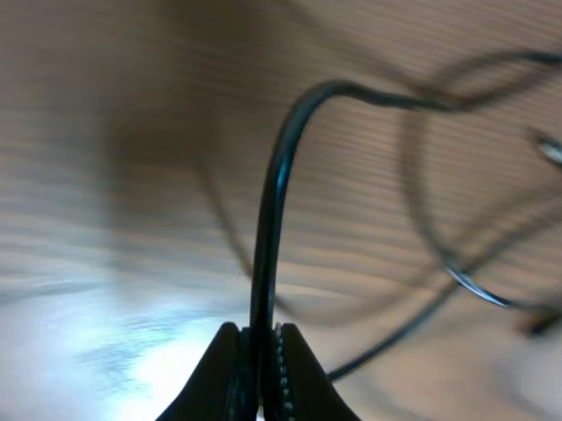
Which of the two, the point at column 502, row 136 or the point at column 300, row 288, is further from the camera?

The point at column 502, row 136

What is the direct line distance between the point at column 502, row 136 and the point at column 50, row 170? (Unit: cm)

Around 21.6 centimeters

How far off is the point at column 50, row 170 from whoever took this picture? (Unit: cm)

Around 14.0 centimeters

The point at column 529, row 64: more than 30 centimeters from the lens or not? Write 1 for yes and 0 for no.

0

